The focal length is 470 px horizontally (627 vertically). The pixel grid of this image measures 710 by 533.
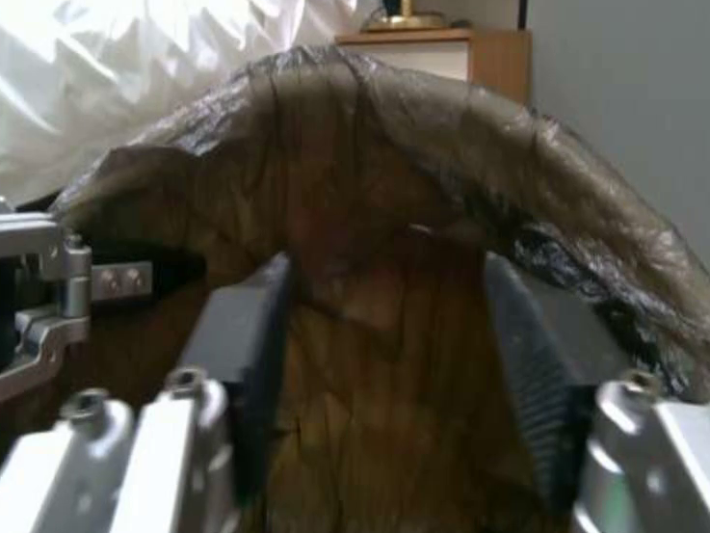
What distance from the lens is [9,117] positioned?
2.181ft

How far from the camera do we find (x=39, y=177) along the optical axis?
2.373 feet

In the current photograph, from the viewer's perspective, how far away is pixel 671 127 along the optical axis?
1066mm

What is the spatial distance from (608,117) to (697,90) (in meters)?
0.176

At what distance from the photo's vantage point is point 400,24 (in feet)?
3.707

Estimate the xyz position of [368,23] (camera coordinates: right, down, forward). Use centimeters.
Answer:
(3.1, -45.9, 120.8)

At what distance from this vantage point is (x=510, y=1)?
122.1 centimetres

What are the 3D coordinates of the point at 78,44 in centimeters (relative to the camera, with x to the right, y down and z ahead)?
(-42.0, -25.2, 71.4)

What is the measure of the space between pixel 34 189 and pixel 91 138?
0.103 meters

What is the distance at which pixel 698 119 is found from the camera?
1.031 metres

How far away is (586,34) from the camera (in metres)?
1.127

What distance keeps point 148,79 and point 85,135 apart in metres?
0.124

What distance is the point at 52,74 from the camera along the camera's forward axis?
69.5 centimetres

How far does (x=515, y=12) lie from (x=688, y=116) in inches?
17.06

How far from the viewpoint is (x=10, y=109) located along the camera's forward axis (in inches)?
26.11

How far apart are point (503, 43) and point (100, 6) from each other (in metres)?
0.796

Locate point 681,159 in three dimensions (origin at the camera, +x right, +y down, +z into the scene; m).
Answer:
(0.725, -0.178, 1.068)

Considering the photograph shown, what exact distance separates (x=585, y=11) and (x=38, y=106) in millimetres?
1120
